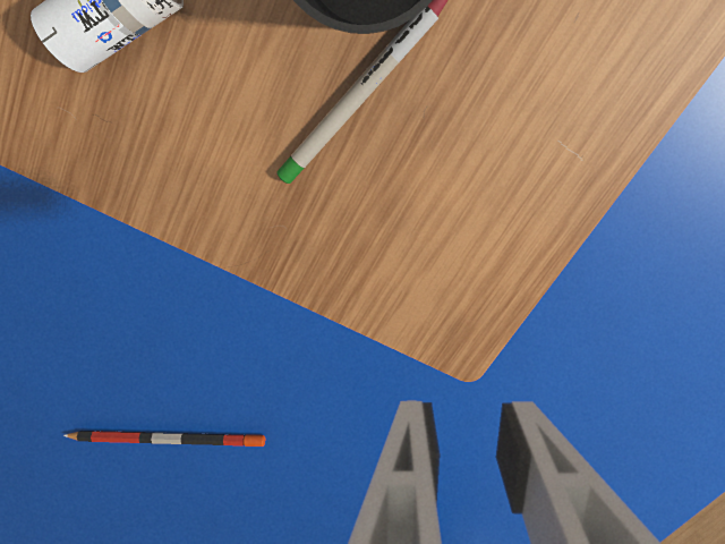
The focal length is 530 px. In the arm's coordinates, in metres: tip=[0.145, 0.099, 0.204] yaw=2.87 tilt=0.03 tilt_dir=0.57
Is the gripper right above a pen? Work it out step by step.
Pen: pixel (360, 90)
Spot straight below the gripper: (417, 190)
Gap right in the image: about -0.032 m
Gap up in the image: about 0.054 m
Image right, in the arm's axes = (cos(yaw), sin(yaw)) = (cos(2.87), sin(2.87)) = (-0.963, 0.268)
Image up, in the arm's axes = (-sin(yaw), cos(yaw)) = (-0.268, -0.963)
Move = gap right * image right + gap up * image up = -0.032 * (-0.963, 0.268) + 0.054 * (-0.268, -0.963) = (0.016, -0.061) m
Target = tip + move = (0.145, 0.099) + (0.016, -0.061) = (0.161, 0.038) m
Length of the move = sqrt(0.016^2 + (-0.061)^2) = 0.063 m
Lined up (within 0.02 m)? 0.063 >= 0.02, so no
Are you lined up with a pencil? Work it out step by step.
Pencil: pixel (168, 438)
Spot straight below the gripper: (417, 190)
Gap right in the image: about -0.170 m
Gap up in the image: about -0.181 m
Image right, in the arm's axes = (cos(yaw), sin(yaw)) = (cos(2.87), sin(2.87)) = (-0.963, 0.268)
Image up, in the arm's axes = (-sin(yaw), cos(yaw)) = (-0.268, -0.963)
Move = gap right * image right + gap up * image up = -0.170 * (-0.963, 0.268) + (-0.181) * (-0.268, -0.963) = (0.212, 0.129) m
Target = tip + move = (0.145, 0.099) + (0.212, 0.129) = (0.357, 0.228) m
Length of the move = sqrt(0.212^2 + 0.129^2) = 0.248 m
Lined up (within 0.02 m)? 0.248 >= 0.02, so no
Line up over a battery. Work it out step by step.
Battery: pixel (95, 26)
Spot straight below the gripper: (417, 190)
Gap right in the image: about -0.152 m
Gap up in the image: about 0.084 m
Image right, in the arm's axes = (cos(yaw), sin(yaw)) = (cos(2.87), sin(2.87)) = (-0.963, 0.268)
Image up, in the arm's axes = (-sin(yaw), cos(yaw)) = (-0.268, -0.963)
Move = gap right * image right + gap up * image up = -0.152 * (-0.963, 0.268) + 0.084 * (-0.268, -0.963) = (0.124, -0.122) m
Target = tip + move = (0.145, 0.099) + (0.124, -0.122) = (0.269, -0.023) m
Length of the move = sqrt(0.124^2 + (-0.122)^2) = 0.174 m
Lined up before moving (within 0.02 m)? 0.174 >= 0.02, so no
